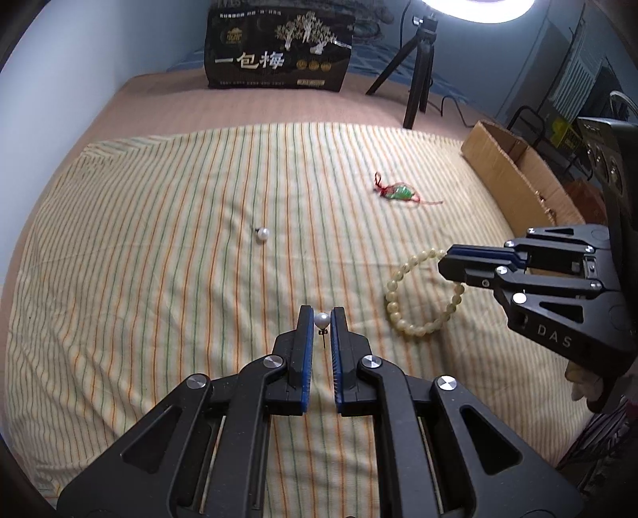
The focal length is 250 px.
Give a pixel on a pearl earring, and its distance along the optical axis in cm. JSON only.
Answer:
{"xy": [321, 320], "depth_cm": 12.5}

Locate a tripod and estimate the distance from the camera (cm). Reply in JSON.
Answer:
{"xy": [419, 68], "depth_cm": 27.2}

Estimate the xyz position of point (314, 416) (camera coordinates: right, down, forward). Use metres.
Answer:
(-0.003, 0.096, 0.119)

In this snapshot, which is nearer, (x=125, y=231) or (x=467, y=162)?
(x=125, y=231)

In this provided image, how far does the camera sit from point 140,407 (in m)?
0.10

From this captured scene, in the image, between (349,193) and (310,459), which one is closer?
(310,459)

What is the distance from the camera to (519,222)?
8.61 inches

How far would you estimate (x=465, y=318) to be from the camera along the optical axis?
0.17m

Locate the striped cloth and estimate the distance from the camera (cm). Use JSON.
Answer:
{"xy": [160, 239], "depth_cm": 15.8}

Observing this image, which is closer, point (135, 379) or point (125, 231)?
point (135, 379)

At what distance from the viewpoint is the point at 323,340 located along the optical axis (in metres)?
0.14

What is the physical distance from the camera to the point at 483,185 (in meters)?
0.27

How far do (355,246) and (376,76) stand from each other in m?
0.56

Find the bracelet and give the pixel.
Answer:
[403,295]

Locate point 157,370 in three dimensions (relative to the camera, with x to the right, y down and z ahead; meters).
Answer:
(-0.099, 0.073, 0.113)

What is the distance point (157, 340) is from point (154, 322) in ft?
0.04

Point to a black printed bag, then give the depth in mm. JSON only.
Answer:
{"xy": [279, 52], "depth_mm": 286}

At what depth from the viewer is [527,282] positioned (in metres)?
0.09

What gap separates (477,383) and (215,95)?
0.47 m

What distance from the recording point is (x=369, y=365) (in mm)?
75

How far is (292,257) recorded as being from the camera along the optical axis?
17.1 cm

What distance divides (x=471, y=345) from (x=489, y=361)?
0.02 meters
